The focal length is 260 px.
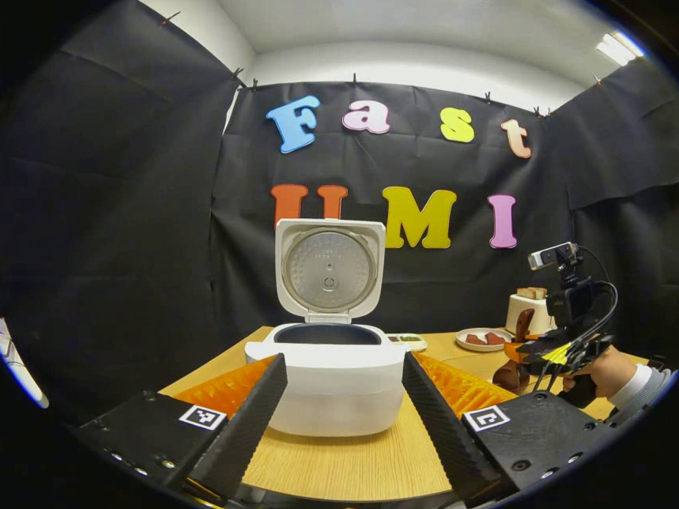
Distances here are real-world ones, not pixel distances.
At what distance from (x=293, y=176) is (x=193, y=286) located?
25.17 inches

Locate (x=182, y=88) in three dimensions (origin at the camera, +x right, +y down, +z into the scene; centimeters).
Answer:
(-61.8, -69.7, 61.0)

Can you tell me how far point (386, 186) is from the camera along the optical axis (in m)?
0.97

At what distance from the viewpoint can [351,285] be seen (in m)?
0.55

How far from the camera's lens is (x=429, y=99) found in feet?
3.11

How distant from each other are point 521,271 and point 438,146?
2.435 feet

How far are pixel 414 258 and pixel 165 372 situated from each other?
3.616 ft

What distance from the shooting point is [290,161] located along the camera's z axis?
97.4cm

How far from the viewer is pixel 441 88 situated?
0.99 meters

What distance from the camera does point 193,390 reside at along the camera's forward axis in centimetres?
8.7

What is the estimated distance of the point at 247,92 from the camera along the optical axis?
962 mm

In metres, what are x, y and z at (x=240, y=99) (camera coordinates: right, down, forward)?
(-0.510, -0.864, 0.961)

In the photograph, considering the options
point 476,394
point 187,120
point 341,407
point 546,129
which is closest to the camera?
point 476,394

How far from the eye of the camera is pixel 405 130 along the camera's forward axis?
37.91 inches

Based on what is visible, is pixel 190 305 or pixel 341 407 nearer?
pixel 341 407

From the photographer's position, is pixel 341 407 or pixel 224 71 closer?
pixel 341 407

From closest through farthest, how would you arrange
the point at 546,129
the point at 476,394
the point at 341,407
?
the point at 476,394 < the point at 341,407 < the point at 546,129

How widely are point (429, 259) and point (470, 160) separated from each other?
1.813 feet

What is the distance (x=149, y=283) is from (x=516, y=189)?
1.53 metres

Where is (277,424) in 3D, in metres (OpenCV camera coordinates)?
(-0.087, 0.260, 0.259)

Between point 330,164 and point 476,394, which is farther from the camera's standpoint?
point 330,164

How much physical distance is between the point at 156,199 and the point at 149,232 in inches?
4.99

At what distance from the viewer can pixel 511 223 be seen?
0.94 m
